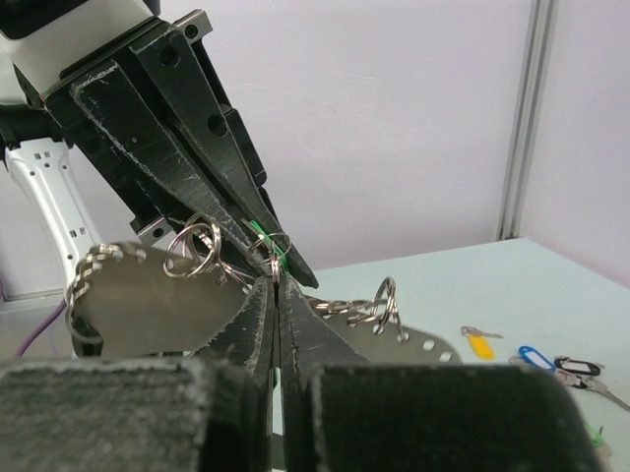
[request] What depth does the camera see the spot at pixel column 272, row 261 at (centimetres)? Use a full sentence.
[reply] In this image, the depth of the spot at pixel column 272, row 261 is roughly 16.9 centimetres.
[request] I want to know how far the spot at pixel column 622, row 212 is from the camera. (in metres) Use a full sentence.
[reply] The camera is separated from the spot at pixel column 622, row 212 by 0.713 metres.
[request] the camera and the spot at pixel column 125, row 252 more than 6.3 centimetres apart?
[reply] Yes.
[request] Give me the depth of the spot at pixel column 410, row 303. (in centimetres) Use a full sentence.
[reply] The camera sees the spot at pixel column 410, row 303 at a depth of 68.1 centimetres.
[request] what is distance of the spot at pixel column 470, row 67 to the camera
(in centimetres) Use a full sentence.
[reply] In this image, the depth of the spot at pixel column 470, row 67 is roughly 80.2 centimetres.
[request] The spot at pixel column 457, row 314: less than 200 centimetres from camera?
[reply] Yes.
